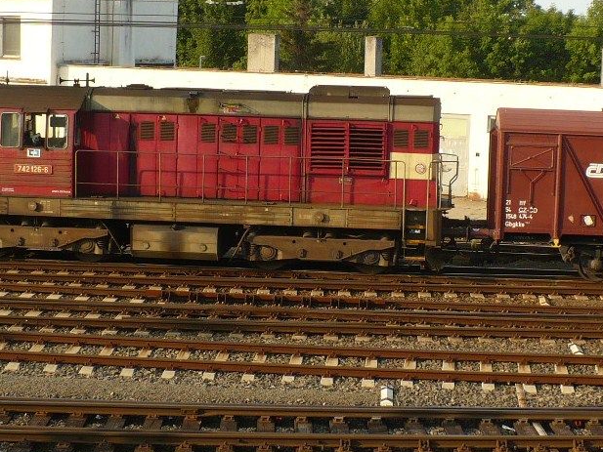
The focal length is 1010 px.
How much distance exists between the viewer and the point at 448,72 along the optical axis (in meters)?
59.9

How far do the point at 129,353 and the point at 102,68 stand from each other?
23.7 metres

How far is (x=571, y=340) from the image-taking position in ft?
48.3

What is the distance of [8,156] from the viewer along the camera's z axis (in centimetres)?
1864

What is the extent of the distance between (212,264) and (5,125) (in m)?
4.59

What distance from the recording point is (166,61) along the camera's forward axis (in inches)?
1805

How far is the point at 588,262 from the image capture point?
60.1ft

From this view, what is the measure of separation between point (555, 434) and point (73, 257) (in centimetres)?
1166

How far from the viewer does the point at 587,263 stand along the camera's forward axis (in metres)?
18.4

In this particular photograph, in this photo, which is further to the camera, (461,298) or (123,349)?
(461,298)

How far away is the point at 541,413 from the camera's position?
11.0 meters

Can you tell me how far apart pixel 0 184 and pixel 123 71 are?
1717cm

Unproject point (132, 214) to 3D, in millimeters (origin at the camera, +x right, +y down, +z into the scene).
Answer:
(-3018, -212, 18134)

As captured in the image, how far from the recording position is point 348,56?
66.5 m

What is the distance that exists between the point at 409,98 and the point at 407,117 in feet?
1.34

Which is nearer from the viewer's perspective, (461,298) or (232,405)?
(232,405)

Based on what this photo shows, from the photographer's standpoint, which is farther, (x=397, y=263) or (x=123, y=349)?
(x=397, y=263)

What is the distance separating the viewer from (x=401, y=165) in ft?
59.3

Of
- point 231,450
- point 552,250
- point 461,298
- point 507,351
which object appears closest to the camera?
point 231,450

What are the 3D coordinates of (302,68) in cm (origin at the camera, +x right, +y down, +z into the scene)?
(7, -1031, 6603)

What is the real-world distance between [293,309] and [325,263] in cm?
416

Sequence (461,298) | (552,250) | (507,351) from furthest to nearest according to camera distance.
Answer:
(552,250)
(461,298)
(507,351)

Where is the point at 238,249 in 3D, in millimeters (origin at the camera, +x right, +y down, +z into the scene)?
(-1129, 422, 18341)
